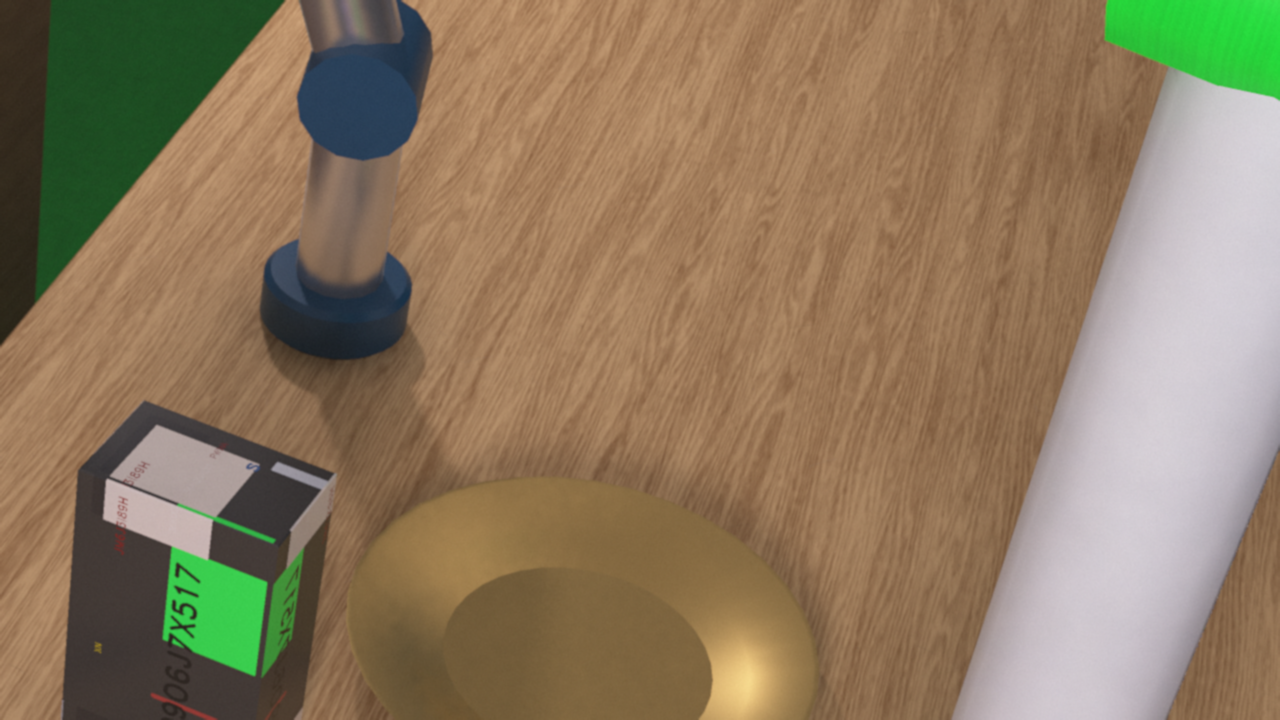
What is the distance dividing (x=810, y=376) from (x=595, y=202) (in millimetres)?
216

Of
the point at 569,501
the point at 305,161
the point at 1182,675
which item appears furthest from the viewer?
the point at 305,161

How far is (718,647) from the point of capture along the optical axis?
4.477 ft

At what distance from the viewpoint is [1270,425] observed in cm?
83.3

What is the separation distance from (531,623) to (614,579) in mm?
64

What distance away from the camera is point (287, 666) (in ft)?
3.947

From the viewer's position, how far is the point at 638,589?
1394mm

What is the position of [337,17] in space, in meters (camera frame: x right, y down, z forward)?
(-0.168, -0.190, 1.397)

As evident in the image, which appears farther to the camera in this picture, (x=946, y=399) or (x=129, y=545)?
(x=946, y=399)

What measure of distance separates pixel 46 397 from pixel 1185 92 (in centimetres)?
84.5

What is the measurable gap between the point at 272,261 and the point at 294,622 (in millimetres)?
390

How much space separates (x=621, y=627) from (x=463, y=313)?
294 millimetres

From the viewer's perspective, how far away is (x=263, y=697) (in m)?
1.182

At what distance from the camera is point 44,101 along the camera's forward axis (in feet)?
8.048

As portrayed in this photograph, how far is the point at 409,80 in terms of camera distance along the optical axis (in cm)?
141.1

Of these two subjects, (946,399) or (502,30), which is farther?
(502,30)

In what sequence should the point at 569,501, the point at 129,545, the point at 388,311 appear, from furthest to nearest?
the point at 388,311 → the point at 569,501 → the point at 129,545

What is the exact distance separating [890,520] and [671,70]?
0.512 m

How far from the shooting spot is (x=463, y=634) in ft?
4.392

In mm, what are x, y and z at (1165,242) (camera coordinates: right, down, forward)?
(166, -37, 794)

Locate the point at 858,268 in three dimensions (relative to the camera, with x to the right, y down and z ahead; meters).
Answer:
(0.148, -0.062, 1.706)

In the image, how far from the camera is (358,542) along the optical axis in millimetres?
1388

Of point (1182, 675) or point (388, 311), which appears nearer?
point (1182, 675)
